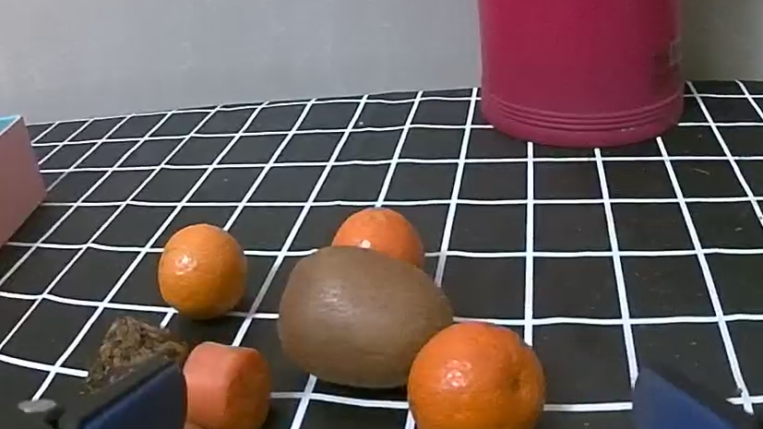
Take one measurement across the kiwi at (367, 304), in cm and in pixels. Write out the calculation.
Physical size ≈ 4.8 cm
Endpoints: (337, 384), (387, 255)
Size in pixels = √((387 - 337)² + (384 - 255)²) = 138 px
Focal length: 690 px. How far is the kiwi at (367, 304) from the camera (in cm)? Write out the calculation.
Distance from the camera = focal length × physical size / size in pixels = 690 × 4.8 / 138 = 24.0 cm
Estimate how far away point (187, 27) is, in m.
0.52
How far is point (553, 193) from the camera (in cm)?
34.8
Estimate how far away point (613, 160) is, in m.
0.37
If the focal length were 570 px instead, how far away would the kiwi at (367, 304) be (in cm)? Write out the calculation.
Distance from the camera = focal length × physical size / size in pixels = 570 × 4.8 / 138 = 19.8 cm
